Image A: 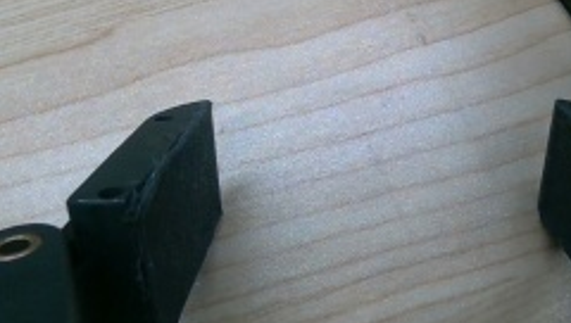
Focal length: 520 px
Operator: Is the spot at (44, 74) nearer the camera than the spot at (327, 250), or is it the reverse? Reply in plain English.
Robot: Closer: the spot at (327, 250)
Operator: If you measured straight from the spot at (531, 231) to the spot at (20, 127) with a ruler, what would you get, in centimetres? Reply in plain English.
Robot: The distance is about 11.0 cm.
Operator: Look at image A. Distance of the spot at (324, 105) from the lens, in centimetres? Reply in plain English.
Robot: The camera is 11.4 cm from the spot at (324, 105).
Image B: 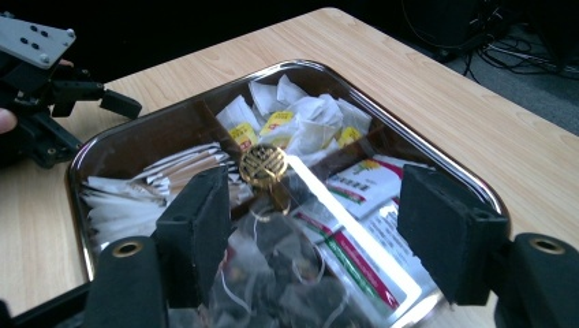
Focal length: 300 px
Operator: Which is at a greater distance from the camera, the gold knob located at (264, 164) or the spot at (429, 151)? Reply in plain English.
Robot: It's the spot at (429, 151).
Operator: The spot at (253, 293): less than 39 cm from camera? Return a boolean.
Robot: True
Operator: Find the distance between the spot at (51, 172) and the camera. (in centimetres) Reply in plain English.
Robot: Maybe 31.4 cm.
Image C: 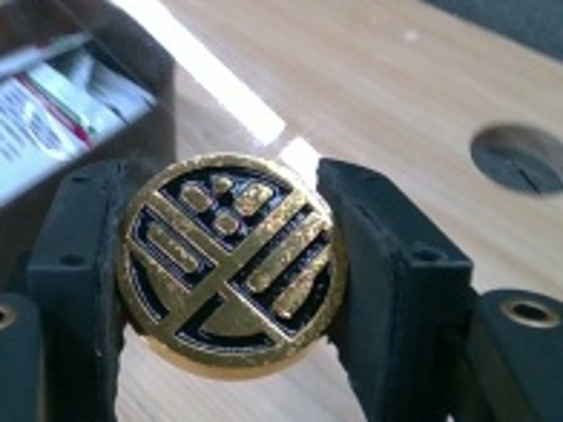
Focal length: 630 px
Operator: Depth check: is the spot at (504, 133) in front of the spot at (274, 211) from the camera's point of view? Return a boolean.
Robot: False
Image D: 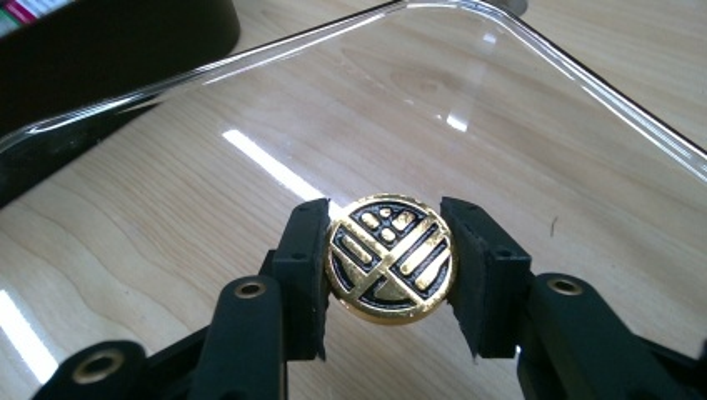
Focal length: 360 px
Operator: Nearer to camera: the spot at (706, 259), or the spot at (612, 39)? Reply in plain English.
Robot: Closer: the spot at (706, 259)
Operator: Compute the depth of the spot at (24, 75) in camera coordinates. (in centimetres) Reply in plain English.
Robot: Somewhere near 15.4 cm.
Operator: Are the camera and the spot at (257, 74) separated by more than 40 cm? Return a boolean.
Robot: False
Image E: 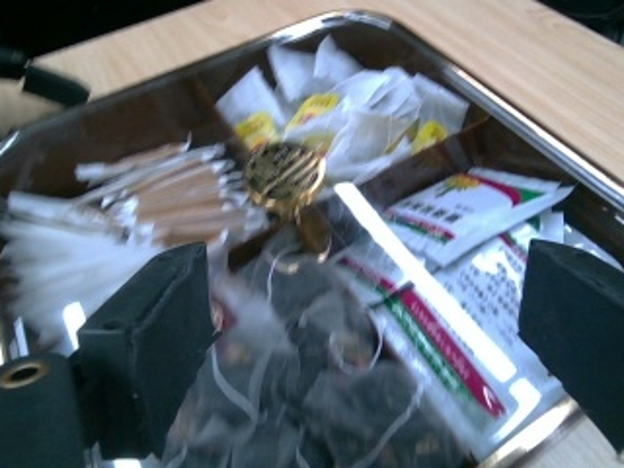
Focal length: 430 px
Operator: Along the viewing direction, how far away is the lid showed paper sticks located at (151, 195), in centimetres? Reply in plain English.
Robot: The depth is 22.5 cm.
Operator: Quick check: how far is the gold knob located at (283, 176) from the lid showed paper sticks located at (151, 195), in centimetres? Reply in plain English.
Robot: Roughly 9.3 cm in a straight line.
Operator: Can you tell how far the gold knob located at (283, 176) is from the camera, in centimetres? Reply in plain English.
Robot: Somewhere near 16.7 cm.
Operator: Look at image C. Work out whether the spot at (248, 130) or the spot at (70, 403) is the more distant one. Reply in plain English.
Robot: The spot at (248, 130) is farther.
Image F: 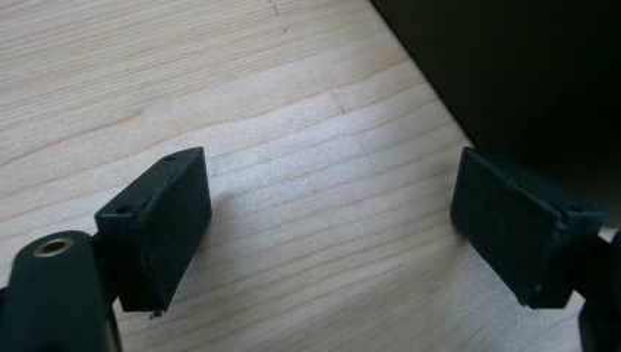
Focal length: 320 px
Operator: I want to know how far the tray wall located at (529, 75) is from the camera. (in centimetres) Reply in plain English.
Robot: Depth: 8.1 cm.
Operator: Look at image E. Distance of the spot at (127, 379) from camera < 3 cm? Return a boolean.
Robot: False
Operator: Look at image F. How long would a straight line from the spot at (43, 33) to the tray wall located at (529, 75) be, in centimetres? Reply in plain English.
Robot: About 18.0 cm.
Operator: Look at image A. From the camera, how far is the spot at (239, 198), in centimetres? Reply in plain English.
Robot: Depth: 10.7 cm.
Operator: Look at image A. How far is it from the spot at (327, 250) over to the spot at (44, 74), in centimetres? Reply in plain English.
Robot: approx 7.7 cm
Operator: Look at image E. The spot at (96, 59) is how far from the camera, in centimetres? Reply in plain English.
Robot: 37.7 cm from the camera.
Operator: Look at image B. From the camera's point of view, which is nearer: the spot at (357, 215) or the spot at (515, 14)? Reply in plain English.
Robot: The spot at (357, 215) is closest.
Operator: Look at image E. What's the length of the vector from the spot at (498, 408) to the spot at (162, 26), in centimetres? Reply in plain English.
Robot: It's about 41.5 cm.
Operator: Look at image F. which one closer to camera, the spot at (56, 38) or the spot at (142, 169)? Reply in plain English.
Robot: Closer: the spot at (142, 169)
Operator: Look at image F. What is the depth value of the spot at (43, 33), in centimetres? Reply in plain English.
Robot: About 13.3 cm.
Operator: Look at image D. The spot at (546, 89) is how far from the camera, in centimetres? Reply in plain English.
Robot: 20.1 cm, roughly.
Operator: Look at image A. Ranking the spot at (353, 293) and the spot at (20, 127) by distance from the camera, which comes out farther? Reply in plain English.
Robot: It would be the spot at (20, 127).
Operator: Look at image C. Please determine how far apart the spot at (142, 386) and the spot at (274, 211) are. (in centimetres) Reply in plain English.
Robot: I get 16.5 cm.
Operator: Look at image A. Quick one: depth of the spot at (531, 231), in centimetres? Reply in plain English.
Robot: It's roughly 9.8 cm from the lens.
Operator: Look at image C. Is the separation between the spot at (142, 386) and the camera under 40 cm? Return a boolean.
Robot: True
